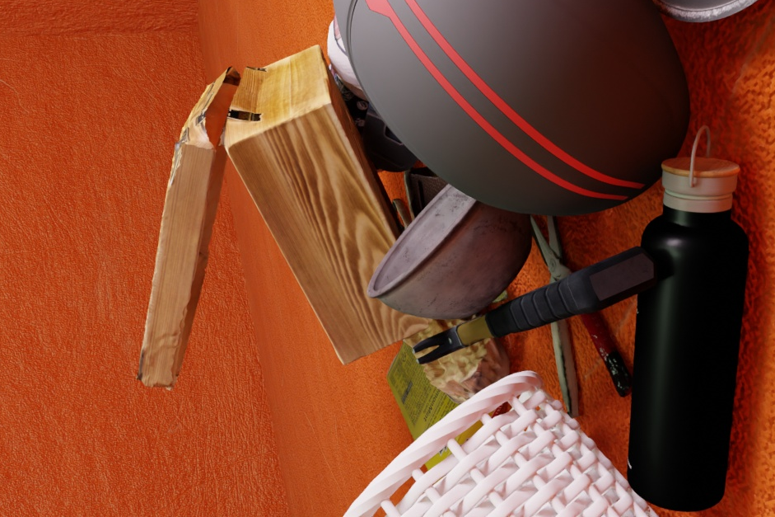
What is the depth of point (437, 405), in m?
0.839
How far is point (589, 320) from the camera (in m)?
0.624
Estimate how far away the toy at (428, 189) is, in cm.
76.2
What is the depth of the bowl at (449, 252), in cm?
56.7
